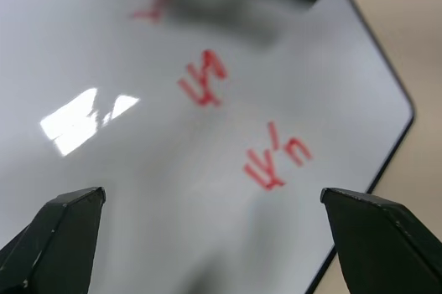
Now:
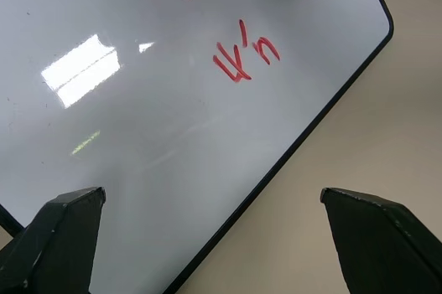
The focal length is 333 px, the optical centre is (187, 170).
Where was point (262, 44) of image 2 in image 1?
[294, 145]
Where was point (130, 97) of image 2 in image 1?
[159, 222]
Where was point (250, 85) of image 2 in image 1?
[283, 191]
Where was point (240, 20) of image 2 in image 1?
[270, 122]
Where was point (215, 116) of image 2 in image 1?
[250, 232]
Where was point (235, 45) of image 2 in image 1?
[266, 150]
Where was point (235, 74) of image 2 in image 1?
[267, 182]
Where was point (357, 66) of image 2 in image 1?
[386, 155]
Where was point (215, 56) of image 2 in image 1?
[246, 165]
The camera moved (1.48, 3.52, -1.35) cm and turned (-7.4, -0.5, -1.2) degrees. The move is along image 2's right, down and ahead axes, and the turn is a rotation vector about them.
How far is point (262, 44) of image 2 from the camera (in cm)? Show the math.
Match in image 1: (294, 145)
Lens distortion: small
Corrected for the turn = (294, 145) rotated by (7.4, 0.5, 1.2) degrees = (300, 103)
Shift in y = 103 - 44 = 59 px
Pixels from centre = 103 - 170 = -67 px
Depth = (focal length × move down - pixels from centre × move ahead) / shift = (333 × 3.52 - (-67) × (-1.35)) / 59 = (1172.16 - 90.45) / 59 = 1081.71 / 59 = 18.3 cm
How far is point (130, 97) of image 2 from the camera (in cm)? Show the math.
Match in image 1: (159, 222)
Lens distortion: small
Corrected for the turn = (159, 222) rotated by (7.4, 0.5, 1.2) degrees = (162, 178)
Shift in y = 178 - 97 = 81 px
Pixels from centre = 178 - 170 = 8 px
Depth = (focal length × move down - pixels from centre × move ahead) / shift = (333 × 3.52 - 8 × (-1.35)) / 81 = (1172.16 - (-10.8)) / 81 = 1182.96 / 81 = 14.6 cm
